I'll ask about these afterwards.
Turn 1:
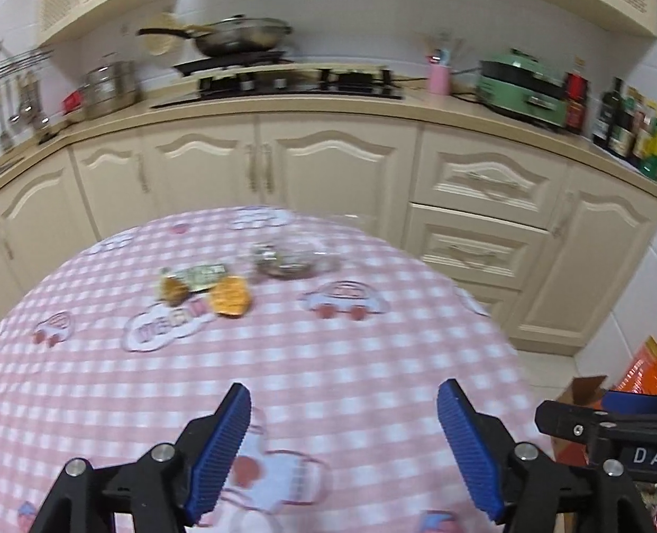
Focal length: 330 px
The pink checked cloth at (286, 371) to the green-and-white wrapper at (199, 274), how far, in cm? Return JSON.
{"value_cm": 13.5}

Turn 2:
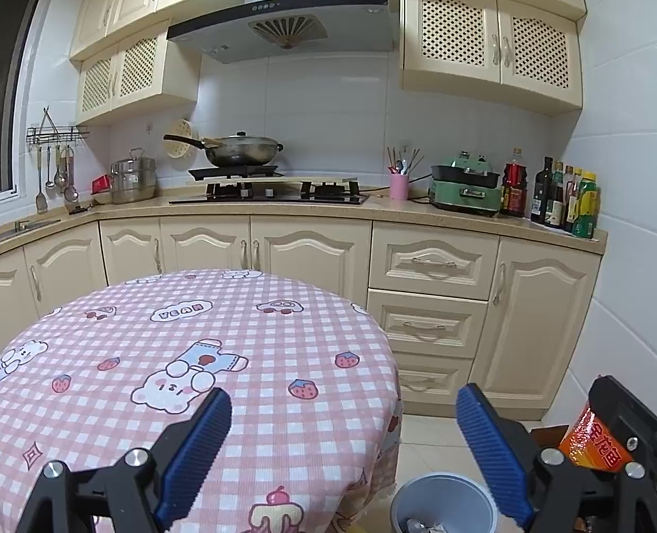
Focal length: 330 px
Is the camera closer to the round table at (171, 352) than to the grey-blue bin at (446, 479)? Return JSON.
{"value": true}

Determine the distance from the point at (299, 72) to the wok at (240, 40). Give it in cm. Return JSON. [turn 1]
{"value_cm": 23.7}

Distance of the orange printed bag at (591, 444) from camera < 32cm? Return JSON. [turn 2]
{"value": false}

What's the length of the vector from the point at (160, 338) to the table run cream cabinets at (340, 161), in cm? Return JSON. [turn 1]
{"value_cm": 66.1}

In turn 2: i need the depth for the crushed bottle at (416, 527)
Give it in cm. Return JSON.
{"value_cm": 61.2}

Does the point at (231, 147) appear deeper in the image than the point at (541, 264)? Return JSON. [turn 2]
{"value": true}

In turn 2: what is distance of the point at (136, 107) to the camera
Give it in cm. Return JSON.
{"value_cm": 139.5}

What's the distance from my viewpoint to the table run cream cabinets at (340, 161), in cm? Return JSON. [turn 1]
{"value_cm": 79.0}

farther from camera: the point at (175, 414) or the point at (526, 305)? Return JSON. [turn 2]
{"value": "point at (526, 305)"}

